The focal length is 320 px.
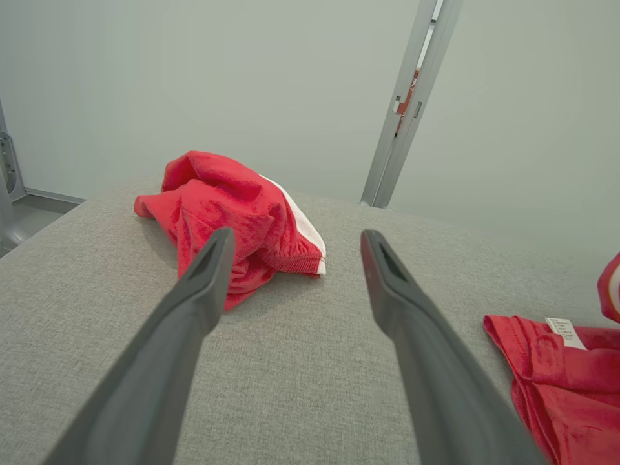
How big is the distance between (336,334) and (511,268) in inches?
10.89

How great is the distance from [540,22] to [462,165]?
0.307 m

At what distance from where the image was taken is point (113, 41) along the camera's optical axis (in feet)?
2.162

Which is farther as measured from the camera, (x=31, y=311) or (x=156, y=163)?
(x=156, y=163)

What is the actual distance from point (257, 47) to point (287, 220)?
56.8 centimetres

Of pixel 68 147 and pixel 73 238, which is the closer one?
pixel 73 238

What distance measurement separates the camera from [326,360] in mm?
244

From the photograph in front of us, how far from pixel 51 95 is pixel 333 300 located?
2.955ft

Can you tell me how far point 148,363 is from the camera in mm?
59

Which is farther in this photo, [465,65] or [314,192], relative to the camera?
[314,192]

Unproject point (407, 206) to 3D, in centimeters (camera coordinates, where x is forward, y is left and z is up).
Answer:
(82.7, -25.1, 6.8)

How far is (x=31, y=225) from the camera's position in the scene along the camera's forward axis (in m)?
0.818

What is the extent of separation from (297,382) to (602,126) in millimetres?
870

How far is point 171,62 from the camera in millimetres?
679

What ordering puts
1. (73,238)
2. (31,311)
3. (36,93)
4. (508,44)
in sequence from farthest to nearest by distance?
(36,93) > (508,44) > (73,238) > (31,311)

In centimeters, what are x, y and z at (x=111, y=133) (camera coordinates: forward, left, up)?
(76.9, 51.4, 25.8)

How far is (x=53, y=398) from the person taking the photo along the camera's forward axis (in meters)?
0.186

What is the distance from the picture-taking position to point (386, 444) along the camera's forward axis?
0.207m

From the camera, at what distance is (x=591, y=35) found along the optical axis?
61.3 centimetres

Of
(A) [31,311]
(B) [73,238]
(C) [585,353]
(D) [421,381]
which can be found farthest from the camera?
(B) [73,238]

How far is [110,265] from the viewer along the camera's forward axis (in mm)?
283

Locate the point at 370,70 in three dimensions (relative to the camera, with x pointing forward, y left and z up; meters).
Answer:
(0.673, -0.130, 0.348)

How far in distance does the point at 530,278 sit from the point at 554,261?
9.8cm
